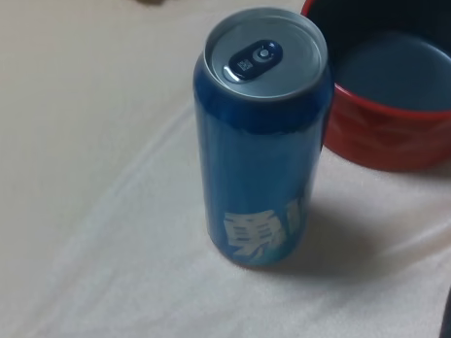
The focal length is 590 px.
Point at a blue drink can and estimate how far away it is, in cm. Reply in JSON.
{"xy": [264, 86], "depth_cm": 25.5}
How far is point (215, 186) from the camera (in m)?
0.321
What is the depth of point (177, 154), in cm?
43.8
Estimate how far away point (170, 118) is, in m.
0.457
